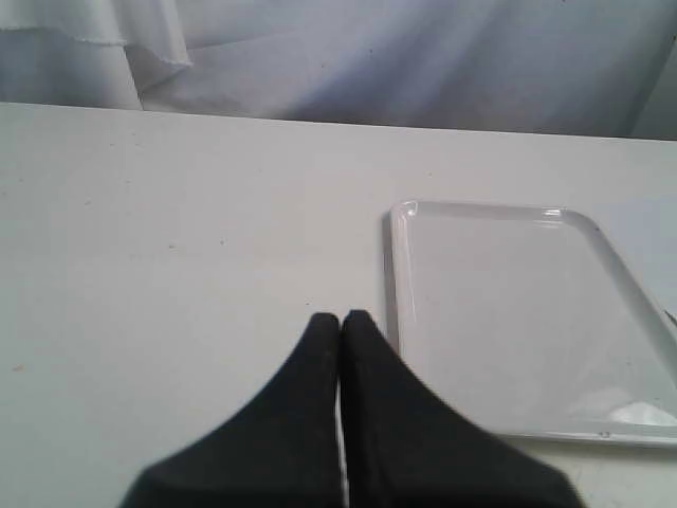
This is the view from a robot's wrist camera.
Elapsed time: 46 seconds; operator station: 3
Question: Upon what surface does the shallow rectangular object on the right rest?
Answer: On the pale table.

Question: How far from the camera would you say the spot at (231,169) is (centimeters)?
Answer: 57.1

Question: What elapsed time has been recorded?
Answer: The recorded elapsed time is 46 seconds.

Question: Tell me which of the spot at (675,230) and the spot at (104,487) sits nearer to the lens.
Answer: spot at (104,487)

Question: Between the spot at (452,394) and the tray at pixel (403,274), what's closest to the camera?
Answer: spot at (452,394)

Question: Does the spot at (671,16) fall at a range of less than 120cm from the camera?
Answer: yes

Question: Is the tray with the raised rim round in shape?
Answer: No, it is rectangular.

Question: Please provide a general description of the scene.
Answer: A pale, flat table holds a shallow, light-coloured tray on the right, while the left side is mostly bare. The dark jaws of a gripper extend into view from the bottom edge. Pale, draped material hangs behind the table.

